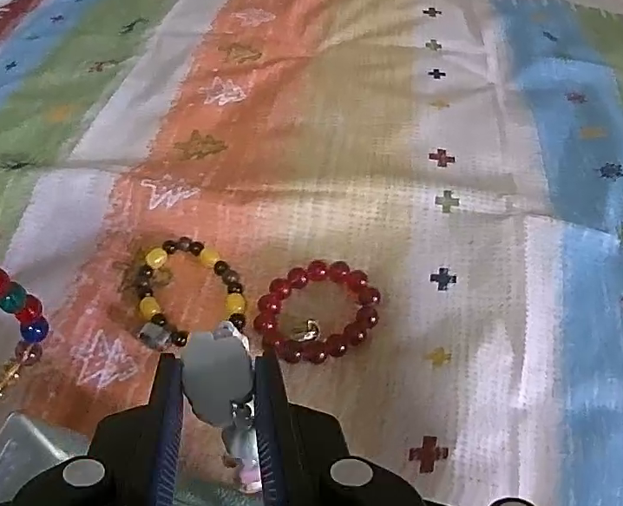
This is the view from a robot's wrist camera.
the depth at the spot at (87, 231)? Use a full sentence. Measured from the camera, the spot at (87, 231) is 35.3 centimetres away.
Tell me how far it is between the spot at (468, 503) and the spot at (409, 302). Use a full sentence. The 3D distance between the spot at (468, 503) and the spot at (409, 302) comes to 12.8 centimetres.
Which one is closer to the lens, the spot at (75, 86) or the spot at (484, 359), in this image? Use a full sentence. Checking the spot at (75, 86) against the spot at (484, 359), the one with less depth is the spot at (484, 359).
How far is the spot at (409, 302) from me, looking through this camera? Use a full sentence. The picture puts the spot at (409, 302) at a depth of 32.2 centimetres.
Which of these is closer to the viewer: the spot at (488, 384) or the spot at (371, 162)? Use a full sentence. Comparing how far the spot at (488, 384) and the spot at (371, 162) are from the camera, the nearer is the spot at (488, 384).
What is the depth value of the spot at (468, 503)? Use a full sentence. The estimated depth of the spot at (468, 503) from the camera is 23.6 centimetres.
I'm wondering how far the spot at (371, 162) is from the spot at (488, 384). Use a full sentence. The distance of the spot at (488, 384) from the spot at (371, 162) is about 18.5 centimetres.
